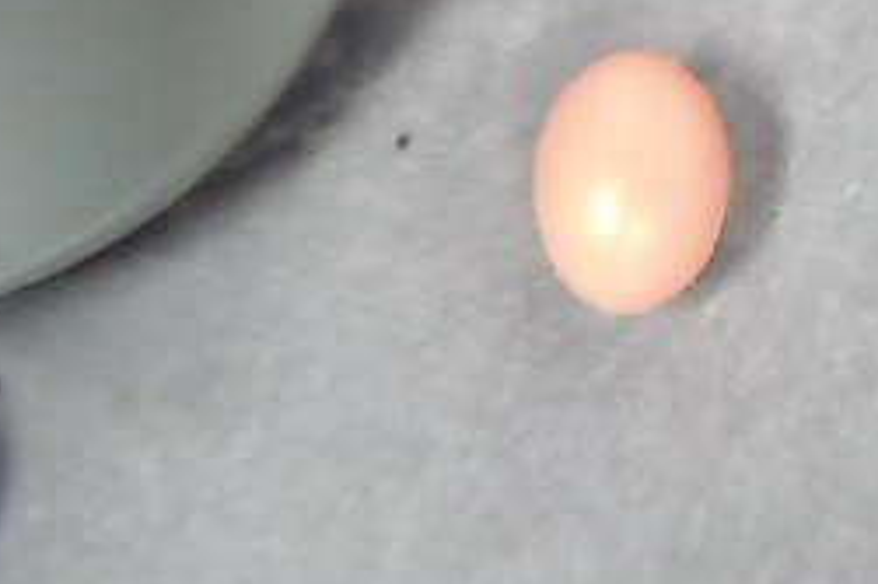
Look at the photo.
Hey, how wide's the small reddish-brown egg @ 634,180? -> Around 43 mm, I'd say.
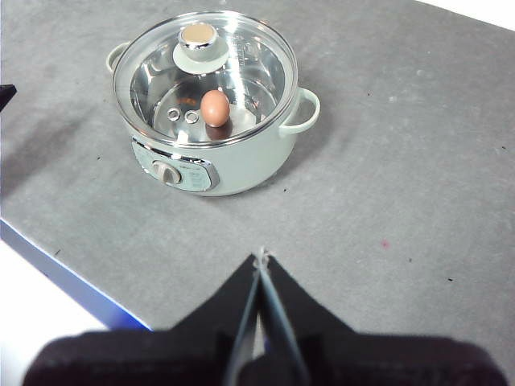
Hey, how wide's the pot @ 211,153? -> Around 237 mm, I'd say.
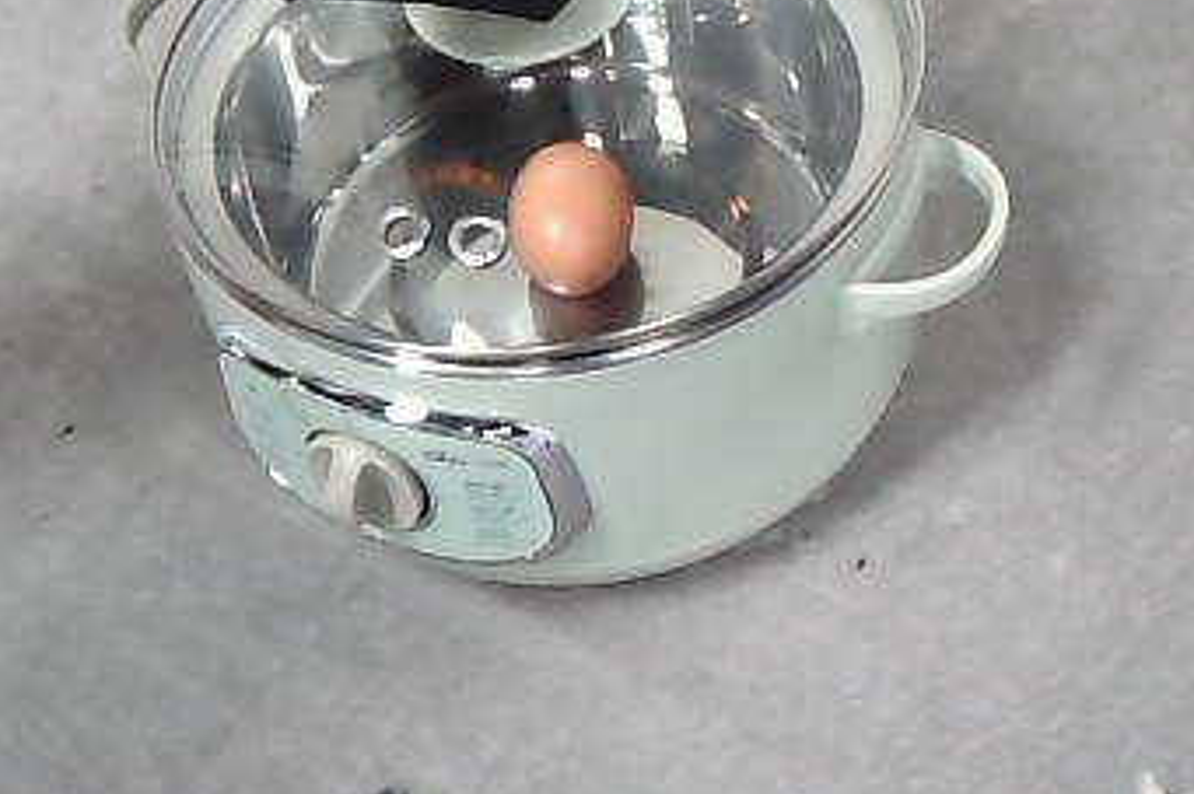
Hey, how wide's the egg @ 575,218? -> Around 40 mm, I'd say.
